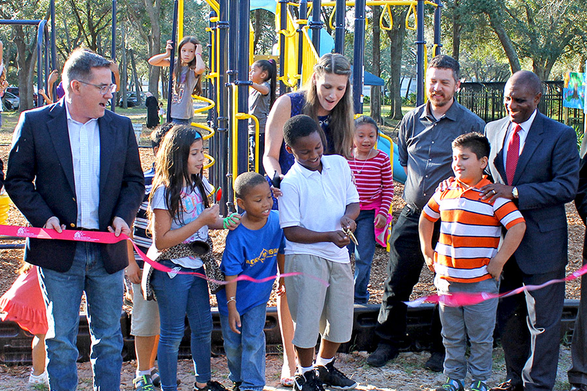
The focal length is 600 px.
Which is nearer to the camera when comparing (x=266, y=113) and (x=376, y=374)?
(x=376, y=374)

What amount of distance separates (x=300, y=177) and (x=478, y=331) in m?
1.38

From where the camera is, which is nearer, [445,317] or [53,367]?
[53,367]

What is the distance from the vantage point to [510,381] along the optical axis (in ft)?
12.1

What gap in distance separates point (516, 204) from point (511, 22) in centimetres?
2719

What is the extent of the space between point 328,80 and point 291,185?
684mm

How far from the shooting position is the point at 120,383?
382 cm

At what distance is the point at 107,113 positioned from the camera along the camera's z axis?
125 inches

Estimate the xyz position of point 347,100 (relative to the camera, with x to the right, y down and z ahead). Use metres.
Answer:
(0.33, -0.58, 3.72)

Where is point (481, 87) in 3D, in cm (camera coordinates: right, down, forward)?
(600, -345, 1931)

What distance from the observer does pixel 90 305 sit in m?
3.19

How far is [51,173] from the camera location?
9.68ft

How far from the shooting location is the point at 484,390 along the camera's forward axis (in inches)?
141

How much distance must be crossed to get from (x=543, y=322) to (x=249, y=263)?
1718 mm

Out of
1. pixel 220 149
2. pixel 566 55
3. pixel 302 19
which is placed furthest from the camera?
pixel 566 55

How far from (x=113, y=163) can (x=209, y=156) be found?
14.3 ft

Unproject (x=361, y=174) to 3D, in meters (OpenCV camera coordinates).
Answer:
(0.54, -0.17, 4.81)

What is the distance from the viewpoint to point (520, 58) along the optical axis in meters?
32.1

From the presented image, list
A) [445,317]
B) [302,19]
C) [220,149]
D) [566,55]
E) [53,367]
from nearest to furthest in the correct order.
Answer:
[53,367], [445,317], [220,149], [302,19], [566,55]

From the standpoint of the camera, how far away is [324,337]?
362 centimetres

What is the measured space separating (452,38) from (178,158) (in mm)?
24946

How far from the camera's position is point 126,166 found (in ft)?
10.6

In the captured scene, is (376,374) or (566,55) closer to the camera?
(376,374)
